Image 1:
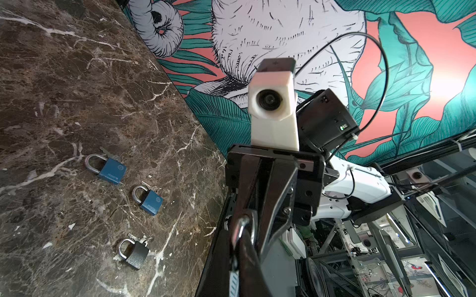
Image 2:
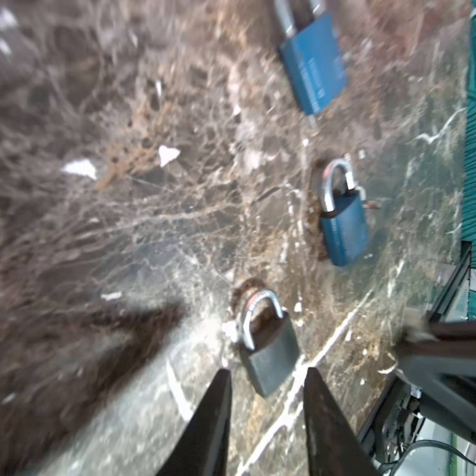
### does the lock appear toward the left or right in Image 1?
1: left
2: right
1

